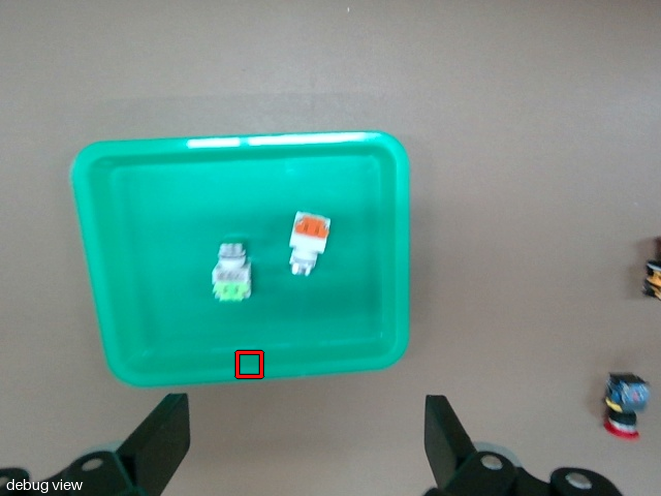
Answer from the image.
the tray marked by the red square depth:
45.3 centimeters
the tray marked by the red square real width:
33.3 centimeters
